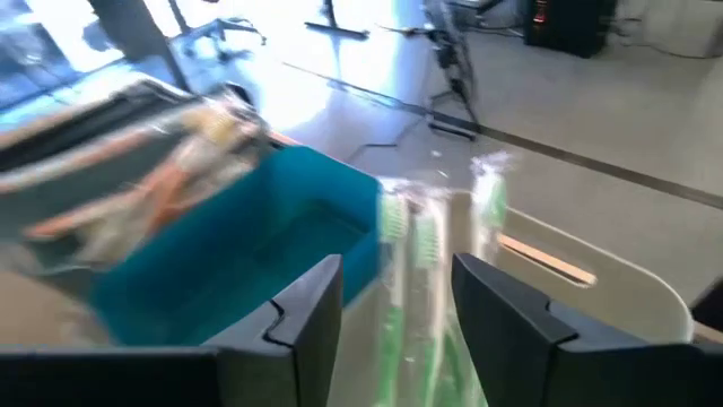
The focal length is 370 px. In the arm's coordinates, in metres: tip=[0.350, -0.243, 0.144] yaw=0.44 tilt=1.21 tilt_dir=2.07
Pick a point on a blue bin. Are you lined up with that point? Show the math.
Blue bin: pixel (292, 216)
Going straight down, the gripper lands at: (424, 390)
Error right in the picture ≈ -0.103 m
Error up in the picture ≈ 0.173 m
Picture right, in the arm's axes = (cos(yaw), sin(yaw)) = (cos(0.44), sin(0.44)) = (0.905, 0.426)
Picture up, in the arm's axes = (-sin(yaw), cos(yaw)) = (-0.426, 0.905)
Move = error right · picture right + error up · picture up = -0.103 · (0.905, 0.426) + 0.173 · (-0.426, 0.905) = (-0.167, 0.113) m
New position = tip + move = (0.350, -0.243) + (-0.167, 0.113) = (0.183, -0.130) m
Length of the move = √((-0.167)² + 0.113²) = 0.202 m
Lined up (within 0.02 m)? 0.202 ≥ 0.02, so no
